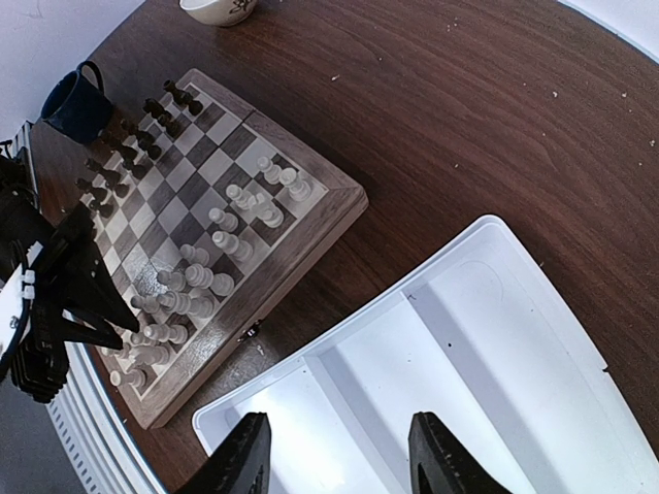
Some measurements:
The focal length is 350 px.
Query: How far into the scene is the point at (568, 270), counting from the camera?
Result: About 0.227 meters.
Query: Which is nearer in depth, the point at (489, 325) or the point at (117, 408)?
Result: The point at (489, 325).
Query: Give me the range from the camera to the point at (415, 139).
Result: About 0.292 meters.
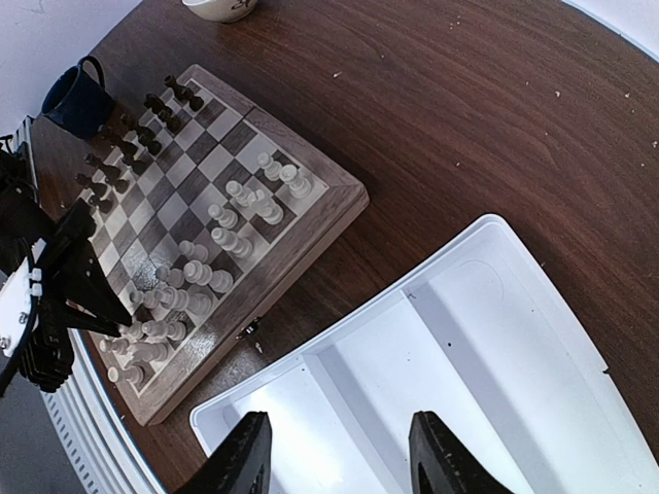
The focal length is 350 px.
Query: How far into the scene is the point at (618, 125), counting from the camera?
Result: About 0.244 meters.
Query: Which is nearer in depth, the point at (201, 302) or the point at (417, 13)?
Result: The point at (201, 302).
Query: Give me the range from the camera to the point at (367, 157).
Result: About 0.296 meters.
